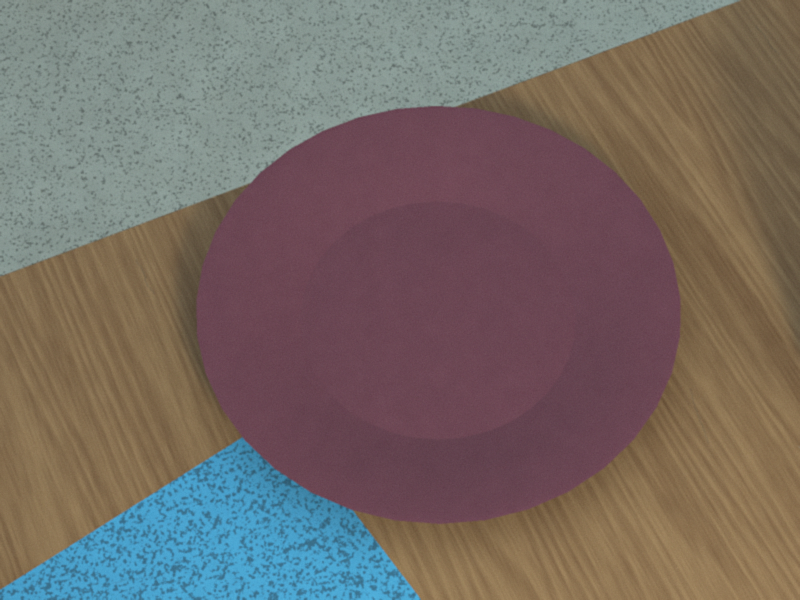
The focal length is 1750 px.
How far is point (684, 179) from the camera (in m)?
1.001
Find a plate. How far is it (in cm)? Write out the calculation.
Location: (438, 314)
Endpoints: (197, 315), (679, 315)
Size in the image = 679 - 197 = 482 px
True size ≈ 25.7 cm
Depth = focal length * true size / size in the image = 1750 * 25.7 / 482 = 93.3 cm
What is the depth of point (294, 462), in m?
0.893
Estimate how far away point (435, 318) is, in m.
0.952
